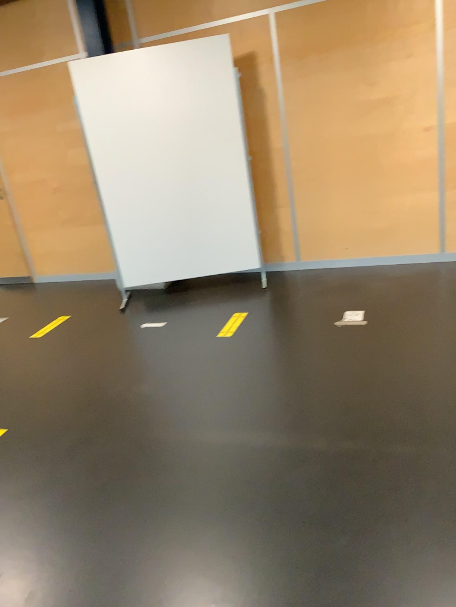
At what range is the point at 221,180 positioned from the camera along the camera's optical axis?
406 cm

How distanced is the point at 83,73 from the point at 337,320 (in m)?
2.63

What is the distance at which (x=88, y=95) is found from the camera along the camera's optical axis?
385 cm

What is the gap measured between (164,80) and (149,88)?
121 mm

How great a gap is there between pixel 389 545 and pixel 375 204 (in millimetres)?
2990

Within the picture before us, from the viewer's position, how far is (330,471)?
6.66ft

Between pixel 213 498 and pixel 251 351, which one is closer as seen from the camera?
pixel 213 498

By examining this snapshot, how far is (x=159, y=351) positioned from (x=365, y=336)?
1.34m

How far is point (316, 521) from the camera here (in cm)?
180

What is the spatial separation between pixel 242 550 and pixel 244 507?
7.9 inches

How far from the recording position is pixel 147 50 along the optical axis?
148 inches

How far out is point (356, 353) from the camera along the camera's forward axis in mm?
2914

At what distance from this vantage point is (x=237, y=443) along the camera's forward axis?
2.30 metres

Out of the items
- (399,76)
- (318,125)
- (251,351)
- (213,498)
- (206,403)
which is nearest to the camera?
(213,498)

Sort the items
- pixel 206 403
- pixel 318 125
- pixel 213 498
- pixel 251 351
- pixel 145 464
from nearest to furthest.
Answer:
1. pixel 213 498
2. pixel 145 464
3. pixel 206 403
4. pixel 251 351
5. pixel 318 125

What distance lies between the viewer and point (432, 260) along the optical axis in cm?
409

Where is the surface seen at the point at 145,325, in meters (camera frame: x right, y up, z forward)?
(-0.62, -0.21, 3.81)

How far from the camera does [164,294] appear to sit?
442cm

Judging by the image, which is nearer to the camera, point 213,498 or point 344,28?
point 213,498

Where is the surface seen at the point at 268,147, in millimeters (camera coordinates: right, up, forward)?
(348, 1259, 4227)

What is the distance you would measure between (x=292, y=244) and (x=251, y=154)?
0.86 meters

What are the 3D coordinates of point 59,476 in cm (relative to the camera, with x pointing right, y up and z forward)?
(-76, -81, 228)
